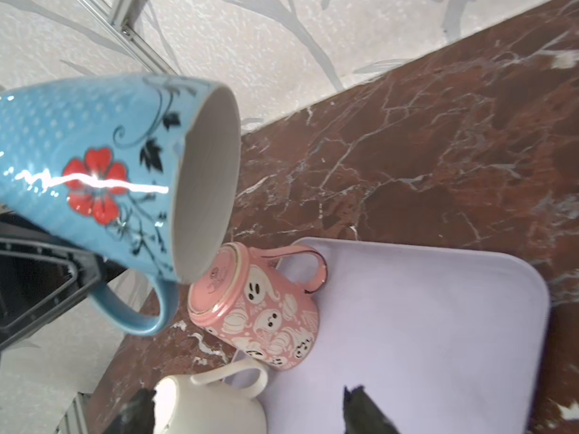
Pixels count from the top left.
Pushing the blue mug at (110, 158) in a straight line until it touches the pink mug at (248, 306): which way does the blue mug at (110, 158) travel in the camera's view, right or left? right
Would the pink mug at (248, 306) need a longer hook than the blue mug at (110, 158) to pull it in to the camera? yes
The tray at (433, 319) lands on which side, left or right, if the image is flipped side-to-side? left
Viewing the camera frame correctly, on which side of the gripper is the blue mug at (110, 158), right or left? left
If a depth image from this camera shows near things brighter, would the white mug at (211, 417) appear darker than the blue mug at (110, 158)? yes
